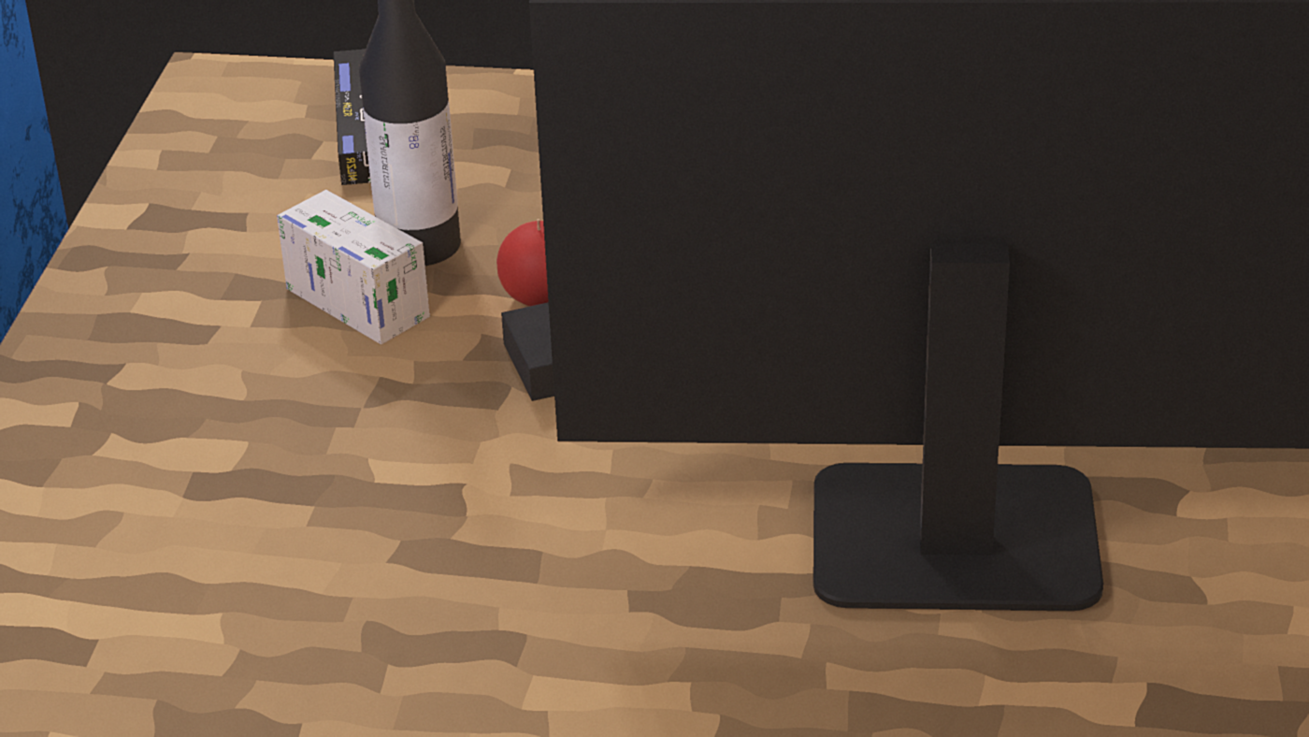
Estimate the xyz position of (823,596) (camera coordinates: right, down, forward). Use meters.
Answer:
(0.128, 0.173, 2.018)

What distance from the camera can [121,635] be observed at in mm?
2016

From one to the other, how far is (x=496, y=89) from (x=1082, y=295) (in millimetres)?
898

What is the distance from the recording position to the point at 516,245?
2.314 m

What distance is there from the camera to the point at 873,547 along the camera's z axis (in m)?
2.058

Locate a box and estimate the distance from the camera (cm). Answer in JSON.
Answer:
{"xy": [353, 266], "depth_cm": 228.6}

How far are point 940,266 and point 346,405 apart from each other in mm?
590

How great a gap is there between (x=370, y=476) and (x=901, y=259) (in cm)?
50.4

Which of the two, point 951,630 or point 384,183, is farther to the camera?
point 384,183

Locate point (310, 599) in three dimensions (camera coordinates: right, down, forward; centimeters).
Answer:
(-26.4, 17.8, 204.3)

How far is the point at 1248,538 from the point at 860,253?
40.7cm

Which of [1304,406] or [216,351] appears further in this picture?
[216,351]

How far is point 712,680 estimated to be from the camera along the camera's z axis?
1.957 metres

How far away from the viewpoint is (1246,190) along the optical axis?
187.2 cm

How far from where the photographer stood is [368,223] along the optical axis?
232.5 cm

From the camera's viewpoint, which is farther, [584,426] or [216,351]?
[216,351]

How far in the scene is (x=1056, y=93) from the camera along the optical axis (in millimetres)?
1835

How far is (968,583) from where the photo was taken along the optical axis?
2.021 m
